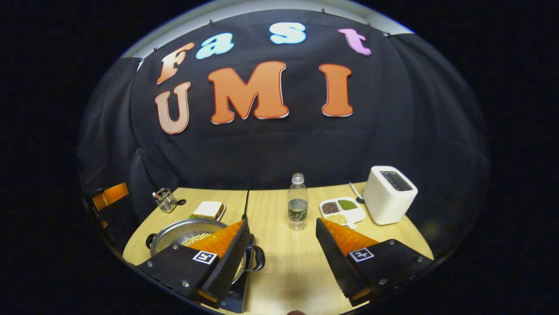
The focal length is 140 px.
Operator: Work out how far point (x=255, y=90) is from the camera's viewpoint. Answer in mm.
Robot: It's 554 mm away.
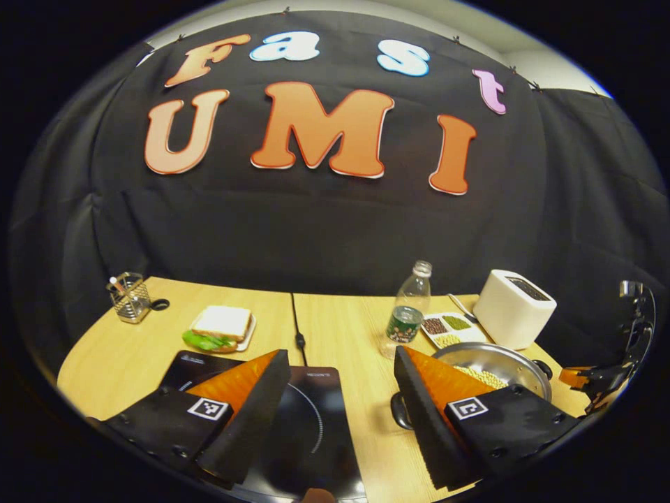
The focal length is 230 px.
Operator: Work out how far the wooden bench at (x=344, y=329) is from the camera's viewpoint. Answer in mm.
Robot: It's 491 mm away.
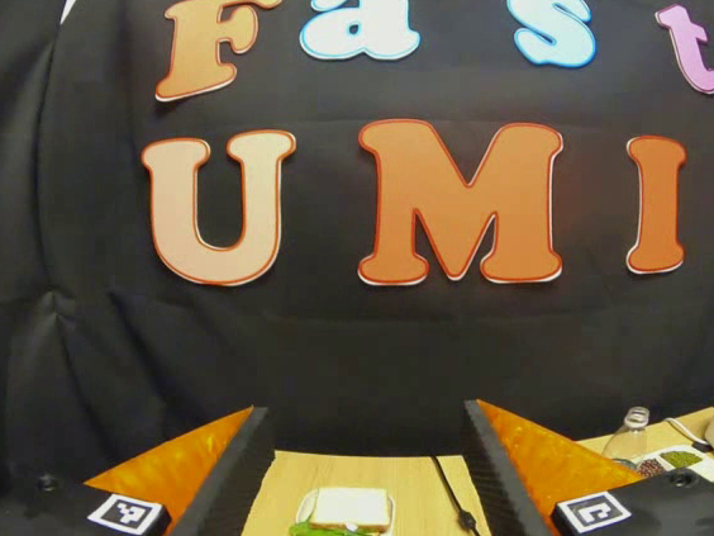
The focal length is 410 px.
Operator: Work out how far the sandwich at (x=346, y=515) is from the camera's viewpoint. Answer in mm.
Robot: It's 462 mm away.
